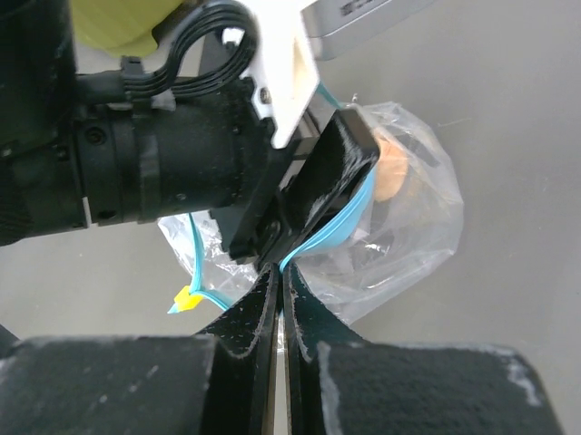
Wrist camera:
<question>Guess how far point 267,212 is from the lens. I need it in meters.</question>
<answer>~0.163 m</answer>
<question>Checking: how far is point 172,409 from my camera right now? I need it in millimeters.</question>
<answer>~30 mm</answer>
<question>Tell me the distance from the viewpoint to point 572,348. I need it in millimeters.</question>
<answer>~199 mm</answer>
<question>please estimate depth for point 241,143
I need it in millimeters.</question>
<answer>~137 mm</answer>
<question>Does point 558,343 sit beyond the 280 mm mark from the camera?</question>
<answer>no</answer>
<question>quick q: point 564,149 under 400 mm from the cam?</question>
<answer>yes</answer>
